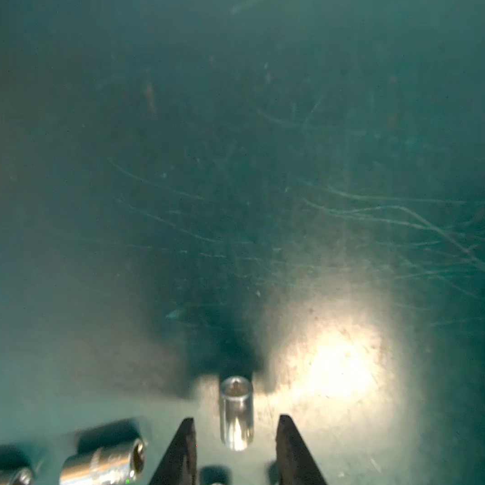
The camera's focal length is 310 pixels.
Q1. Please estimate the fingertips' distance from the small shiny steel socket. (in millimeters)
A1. 6

